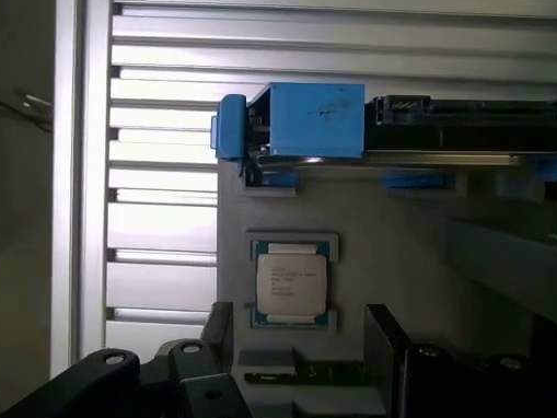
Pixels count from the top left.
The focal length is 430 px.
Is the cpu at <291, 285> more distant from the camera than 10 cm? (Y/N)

Y

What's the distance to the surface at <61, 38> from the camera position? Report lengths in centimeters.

26.5

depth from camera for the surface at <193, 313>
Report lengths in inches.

11.2

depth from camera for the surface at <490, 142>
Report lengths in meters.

0.123

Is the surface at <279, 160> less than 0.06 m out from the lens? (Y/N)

N

